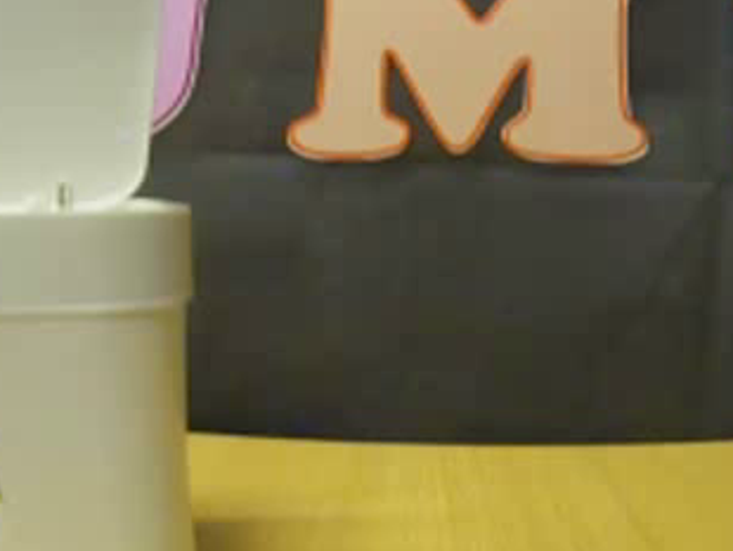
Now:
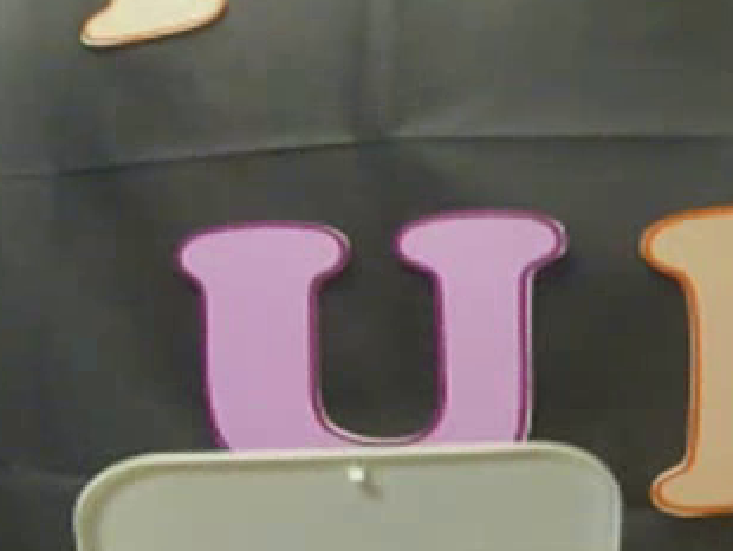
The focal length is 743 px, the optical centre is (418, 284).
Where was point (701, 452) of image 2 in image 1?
[326, 104]
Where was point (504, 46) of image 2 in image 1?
out of view
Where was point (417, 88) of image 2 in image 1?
out of view
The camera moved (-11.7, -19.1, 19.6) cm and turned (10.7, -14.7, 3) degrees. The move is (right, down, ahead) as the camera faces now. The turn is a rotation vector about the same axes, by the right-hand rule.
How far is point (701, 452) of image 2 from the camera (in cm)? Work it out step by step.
Match in image 1: (326, 104)
Lens distortion: too large to triangulate
Estimated depth ≈ 50.5 cm
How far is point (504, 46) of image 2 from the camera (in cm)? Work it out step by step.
Match in image 1: out of view, so can't triangulate
Estimated depth ≈ 59.4 cm
